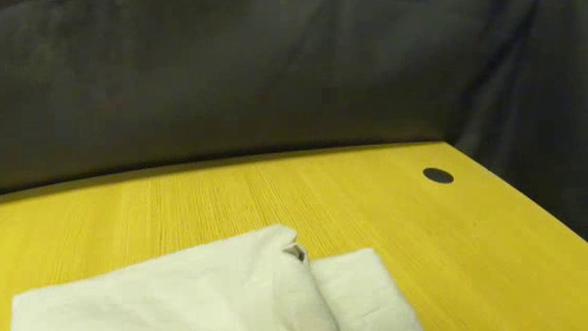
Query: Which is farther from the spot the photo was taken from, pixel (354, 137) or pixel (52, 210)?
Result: pixel (354, 137)
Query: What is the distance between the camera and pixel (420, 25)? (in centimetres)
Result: 49.6
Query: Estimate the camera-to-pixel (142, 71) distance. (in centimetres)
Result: 38.5
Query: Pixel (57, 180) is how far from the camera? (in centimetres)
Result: 43.6
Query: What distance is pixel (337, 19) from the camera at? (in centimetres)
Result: 44.2
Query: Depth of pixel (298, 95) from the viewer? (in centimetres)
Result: 48.6
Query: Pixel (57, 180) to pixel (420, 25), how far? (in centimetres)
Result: 65.1
